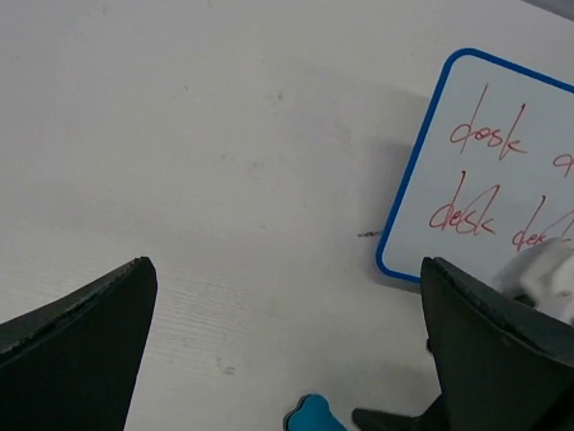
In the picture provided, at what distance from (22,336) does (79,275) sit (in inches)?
13.35

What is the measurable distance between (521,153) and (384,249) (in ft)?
0.491

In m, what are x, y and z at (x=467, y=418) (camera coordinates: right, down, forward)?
(0.040, 0.045, 0.109)

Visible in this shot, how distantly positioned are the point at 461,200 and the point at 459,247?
0.149 ft

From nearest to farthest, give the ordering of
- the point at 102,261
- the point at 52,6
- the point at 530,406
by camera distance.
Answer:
the point at 530,406, the point at 102,261, the point at 52,6

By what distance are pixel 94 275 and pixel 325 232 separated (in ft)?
0.685

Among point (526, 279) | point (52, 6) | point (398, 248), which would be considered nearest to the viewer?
point (526, 279)

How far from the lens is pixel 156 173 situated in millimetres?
455

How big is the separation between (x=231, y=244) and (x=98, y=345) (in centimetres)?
33.9

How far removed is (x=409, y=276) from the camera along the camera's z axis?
1.510 ft

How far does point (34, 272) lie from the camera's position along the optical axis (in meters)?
0.400

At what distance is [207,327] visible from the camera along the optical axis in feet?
1.383

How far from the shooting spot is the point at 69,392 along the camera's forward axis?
0.325 ft

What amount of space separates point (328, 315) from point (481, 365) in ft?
1.178

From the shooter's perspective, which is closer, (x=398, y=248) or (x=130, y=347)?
(x=130, y=347)

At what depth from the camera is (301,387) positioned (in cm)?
42.6

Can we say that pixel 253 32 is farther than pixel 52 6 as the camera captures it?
Yes

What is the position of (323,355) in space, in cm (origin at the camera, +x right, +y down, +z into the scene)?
(3.2, 12.3, 44.0)

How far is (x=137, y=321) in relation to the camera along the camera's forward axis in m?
0.138

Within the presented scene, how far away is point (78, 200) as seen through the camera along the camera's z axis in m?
0.428

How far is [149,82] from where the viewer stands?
1.586 feet

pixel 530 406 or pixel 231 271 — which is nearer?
pixel 530 406

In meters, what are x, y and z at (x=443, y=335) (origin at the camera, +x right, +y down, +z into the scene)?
(0.040, 0.030, 0.126)
